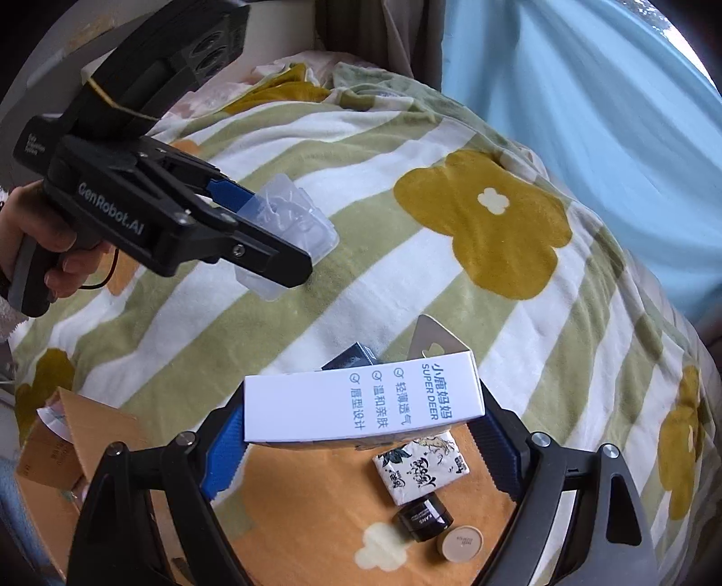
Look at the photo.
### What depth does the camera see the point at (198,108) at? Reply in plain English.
Somewhere near 0.374m.

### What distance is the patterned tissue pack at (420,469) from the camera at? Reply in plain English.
0.178m or so.

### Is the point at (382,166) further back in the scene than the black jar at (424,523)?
yes

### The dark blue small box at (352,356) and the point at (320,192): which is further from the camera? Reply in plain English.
The point at (320,192) is the farther one.

